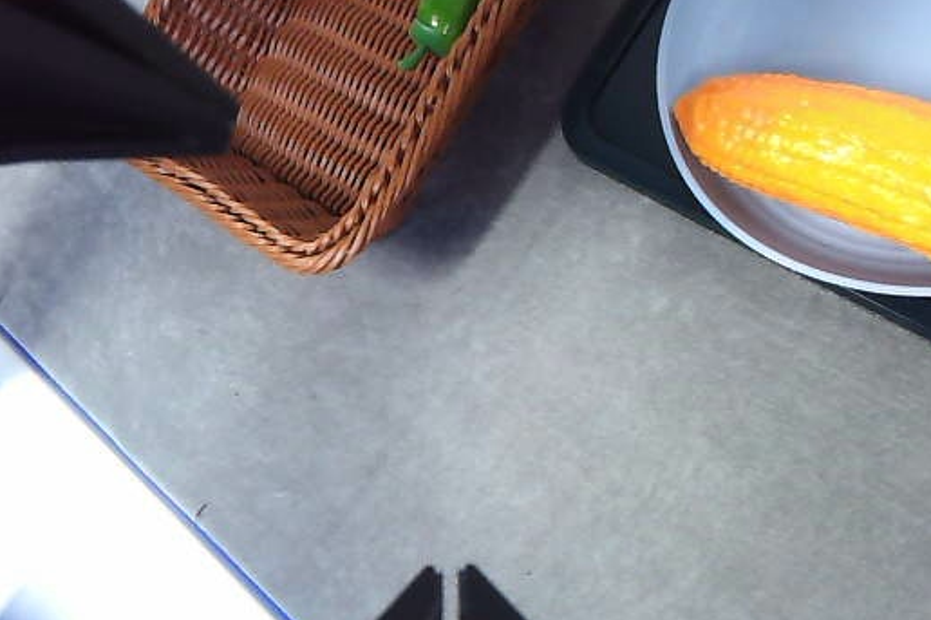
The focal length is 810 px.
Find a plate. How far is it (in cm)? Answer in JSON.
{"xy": [830, 17], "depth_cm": 33.0}
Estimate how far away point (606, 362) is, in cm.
34.5
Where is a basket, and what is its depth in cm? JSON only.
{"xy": [340, 87], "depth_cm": 42.4}
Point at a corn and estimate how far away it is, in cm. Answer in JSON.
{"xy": [857, 145], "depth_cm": 27.3}
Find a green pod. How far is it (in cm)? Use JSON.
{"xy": [447, 0], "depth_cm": 35.8}
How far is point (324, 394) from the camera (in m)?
0.403
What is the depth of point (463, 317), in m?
0.379
